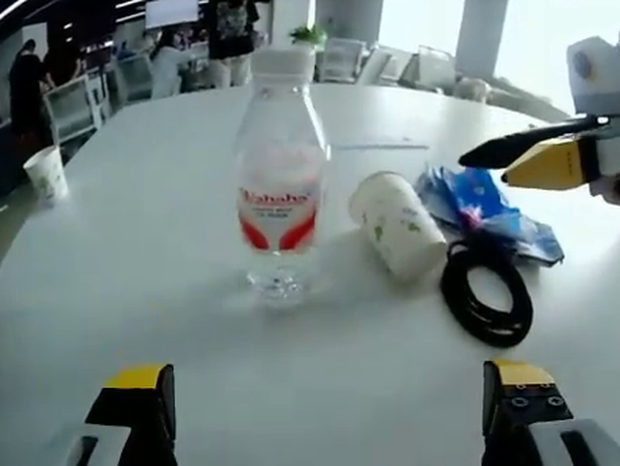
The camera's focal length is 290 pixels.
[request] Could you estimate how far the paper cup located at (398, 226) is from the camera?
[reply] 220 mm
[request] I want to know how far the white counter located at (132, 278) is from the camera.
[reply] 229 mm
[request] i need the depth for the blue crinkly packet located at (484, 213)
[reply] 285 mm
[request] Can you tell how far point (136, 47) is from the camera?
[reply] 2236 mm
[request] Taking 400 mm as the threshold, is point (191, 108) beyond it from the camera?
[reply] Yes
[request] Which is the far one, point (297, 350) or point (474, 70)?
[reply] Point (474, 70)
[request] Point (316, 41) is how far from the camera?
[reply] 2787 mm
